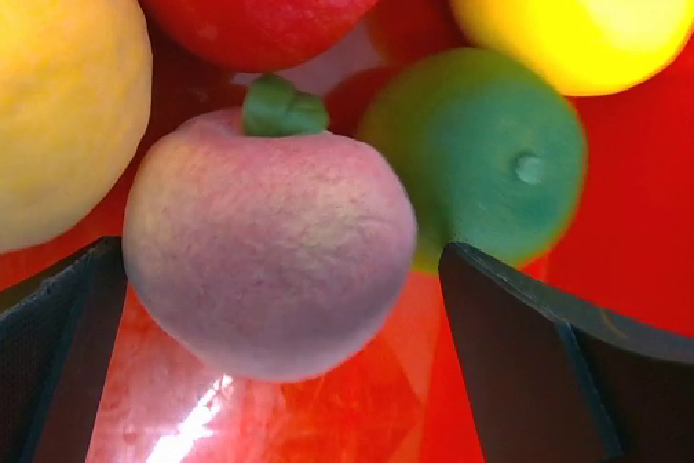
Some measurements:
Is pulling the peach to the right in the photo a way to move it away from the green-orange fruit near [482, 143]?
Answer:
No
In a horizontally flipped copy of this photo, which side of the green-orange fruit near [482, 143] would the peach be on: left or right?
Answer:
Right
